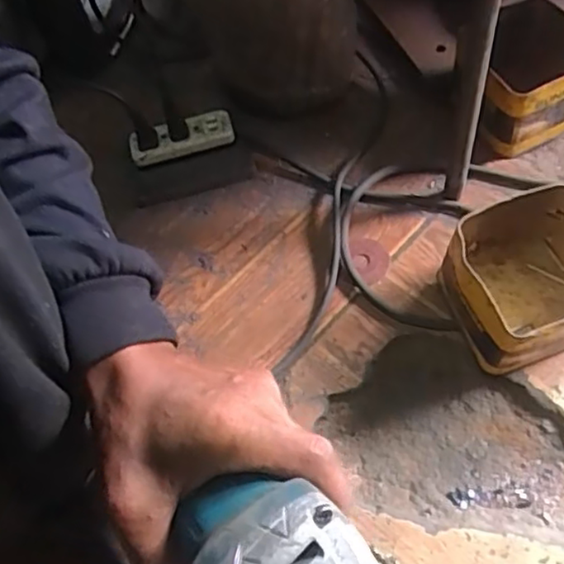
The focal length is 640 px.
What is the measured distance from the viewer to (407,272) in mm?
617

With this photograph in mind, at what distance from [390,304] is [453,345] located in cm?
7.0

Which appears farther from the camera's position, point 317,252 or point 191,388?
point 317,252

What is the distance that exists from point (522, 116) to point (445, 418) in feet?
1.005

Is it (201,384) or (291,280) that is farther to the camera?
(291,280)

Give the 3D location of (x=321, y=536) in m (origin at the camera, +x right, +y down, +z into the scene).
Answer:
(0.016, 0.101, 0.259)

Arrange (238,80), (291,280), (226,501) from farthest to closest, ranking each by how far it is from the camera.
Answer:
(238,80)
(291,280)
(226,501)

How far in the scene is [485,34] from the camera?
1.568 feet

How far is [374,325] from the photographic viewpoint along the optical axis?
59.2 cm

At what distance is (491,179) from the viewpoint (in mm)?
659

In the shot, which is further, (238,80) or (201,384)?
(238,80)

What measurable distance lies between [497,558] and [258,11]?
509 mm

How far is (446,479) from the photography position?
0.533 meters

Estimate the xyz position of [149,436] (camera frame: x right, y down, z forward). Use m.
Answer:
(-0.060, 0.071, 0.305)

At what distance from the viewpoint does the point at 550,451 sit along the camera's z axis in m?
0.529

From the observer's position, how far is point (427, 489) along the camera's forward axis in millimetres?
528

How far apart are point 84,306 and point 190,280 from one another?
313 millimetres

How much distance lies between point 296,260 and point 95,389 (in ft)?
1.113

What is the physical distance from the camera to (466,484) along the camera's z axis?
530mm

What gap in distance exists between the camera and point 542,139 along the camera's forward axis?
0.664 meters

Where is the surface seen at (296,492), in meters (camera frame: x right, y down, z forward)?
(0.007, 0.088, 0.272)

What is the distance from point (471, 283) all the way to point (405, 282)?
11.6 centimetres

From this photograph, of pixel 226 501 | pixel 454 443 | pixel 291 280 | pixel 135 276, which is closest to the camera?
pixel 226 501
